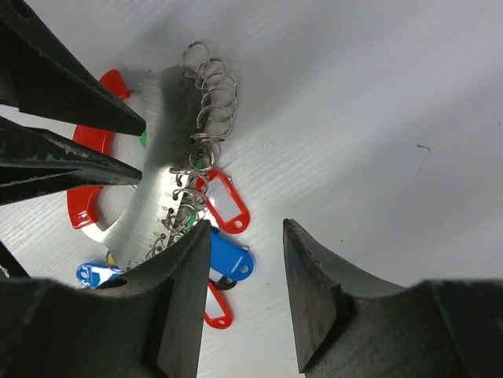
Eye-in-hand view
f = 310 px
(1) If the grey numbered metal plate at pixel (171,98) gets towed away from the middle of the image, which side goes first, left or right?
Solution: left
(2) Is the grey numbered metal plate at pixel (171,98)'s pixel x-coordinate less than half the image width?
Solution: yes
